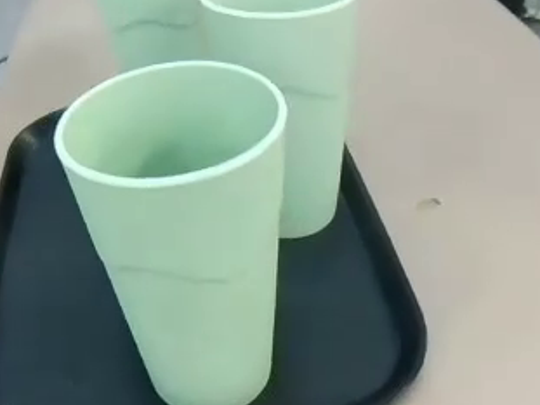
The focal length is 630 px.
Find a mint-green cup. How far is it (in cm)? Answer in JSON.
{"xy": [171, 146], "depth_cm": 27.9}
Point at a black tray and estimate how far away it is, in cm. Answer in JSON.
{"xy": [47, 355], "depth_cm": 35.6}
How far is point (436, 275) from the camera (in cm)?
36.7
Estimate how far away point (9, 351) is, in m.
0.36
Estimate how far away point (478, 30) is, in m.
0.60
